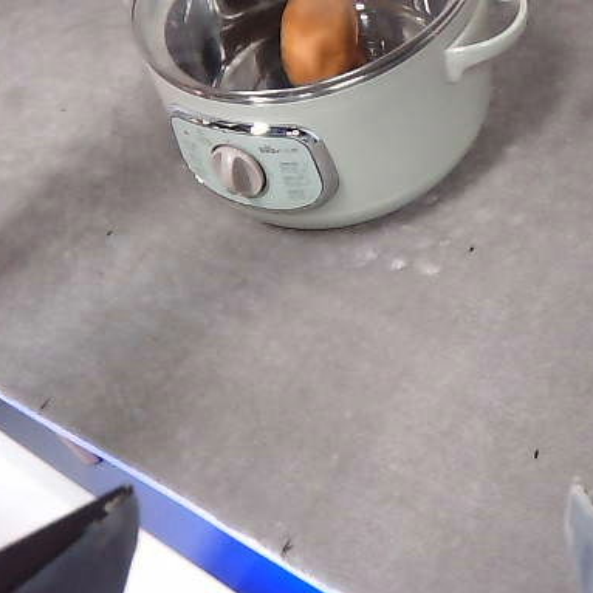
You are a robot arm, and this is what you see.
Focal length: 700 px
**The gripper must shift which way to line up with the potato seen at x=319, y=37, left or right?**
left

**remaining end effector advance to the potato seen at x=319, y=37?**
43 centimeters

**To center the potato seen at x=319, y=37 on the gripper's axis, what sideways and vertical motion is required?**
left by 3 centimeters and up by 11 centimeters

